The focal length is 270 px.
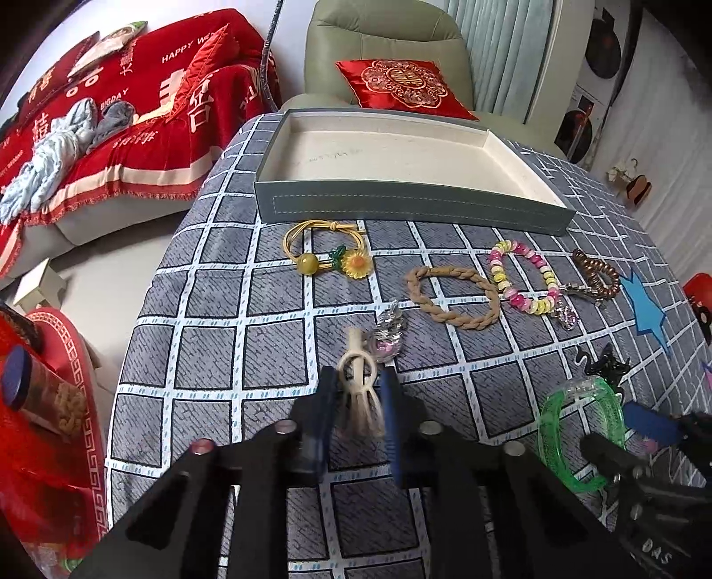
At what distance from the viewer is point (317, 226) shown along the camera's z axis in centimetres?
18.8

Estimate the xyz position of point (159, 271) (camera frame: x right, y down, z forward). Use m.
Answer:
(-0.139, -0.023, 0.154)

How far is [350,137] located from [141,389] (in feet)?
1.101

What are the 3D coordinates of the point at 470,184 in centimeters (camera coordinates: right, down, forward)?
(11.6, -12.6, 25.1)

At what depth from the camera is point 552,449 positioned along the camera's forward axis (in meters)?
0.101

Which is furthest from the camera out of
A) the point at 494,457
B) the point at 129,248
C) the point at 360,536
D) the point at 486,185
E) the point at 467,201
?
the point at 129,248

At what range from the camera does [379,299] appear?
0.159m

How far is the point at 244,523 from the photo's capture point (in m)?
0.039

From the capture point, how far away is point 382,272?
0.171 meters

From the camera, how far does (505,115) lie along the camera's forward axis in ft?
2.998

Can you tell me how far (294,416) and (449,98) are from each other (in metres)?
1.071

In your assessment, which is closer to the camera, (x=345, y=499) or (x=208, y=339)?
(x=345, y=499)

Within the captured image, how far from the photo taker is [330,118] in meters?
0.298

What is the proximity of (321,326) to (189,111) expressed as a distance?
2.735 feet

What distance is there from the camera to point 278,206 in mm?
181

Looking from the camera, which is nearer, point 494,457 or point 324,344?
point 494,457
